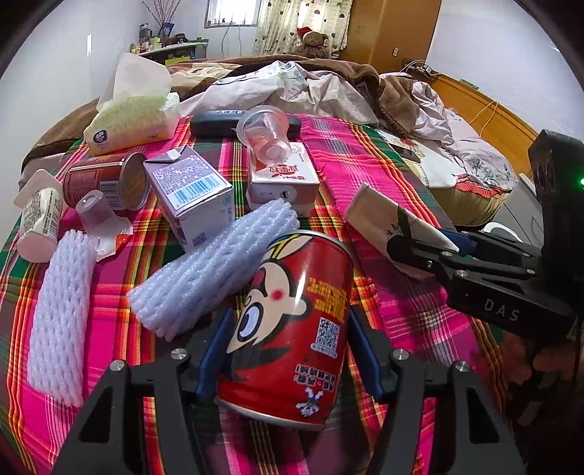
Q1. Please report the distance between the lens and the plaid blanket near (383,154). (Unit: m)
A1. 0.294 m

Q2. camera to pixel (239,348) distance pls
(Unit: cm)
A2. 8.0 cm

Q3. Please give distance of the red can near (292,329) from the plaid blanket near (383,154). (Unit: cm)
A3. 31.2 cm

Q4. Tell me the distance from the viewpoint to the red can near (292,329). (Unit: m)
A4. 0.079 m

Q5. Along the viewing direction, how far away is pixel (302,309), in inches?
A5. 3.3 in

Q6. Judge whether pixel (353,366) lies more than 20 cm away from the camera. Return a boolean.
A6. False

